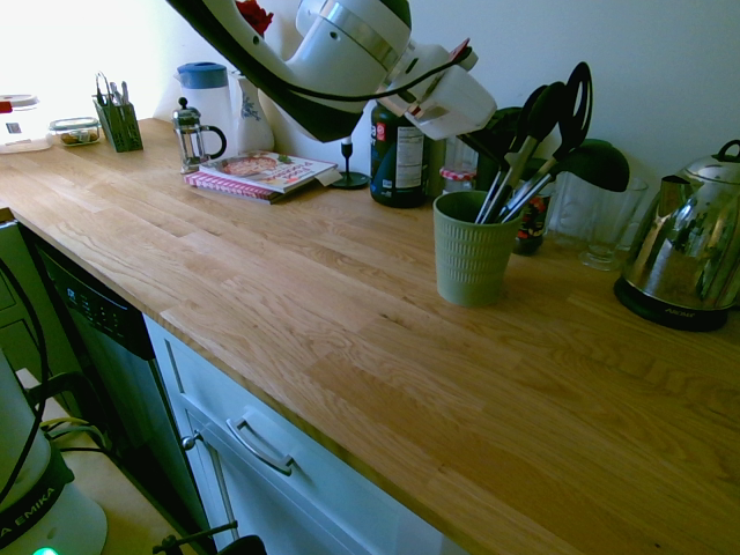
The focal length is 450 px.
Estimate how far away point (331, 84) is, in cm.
47.8
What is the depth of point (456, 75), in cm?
52.3
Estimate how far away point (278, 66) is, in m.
0.45
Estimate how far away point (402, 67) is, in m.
0.56
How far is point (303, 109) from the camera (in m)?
0.48
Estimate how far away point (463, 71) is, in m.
0.52
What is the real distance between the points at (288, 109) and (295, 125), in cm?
3.0
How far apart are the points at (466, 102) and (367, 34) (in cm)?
13.9
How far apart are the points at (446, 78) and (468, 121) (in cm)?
5.6
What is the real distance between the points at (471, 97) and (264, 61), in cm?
23.7
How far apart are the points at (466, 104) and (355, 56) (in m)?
0.14
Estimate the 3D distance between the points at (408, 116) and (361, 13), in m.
0.24
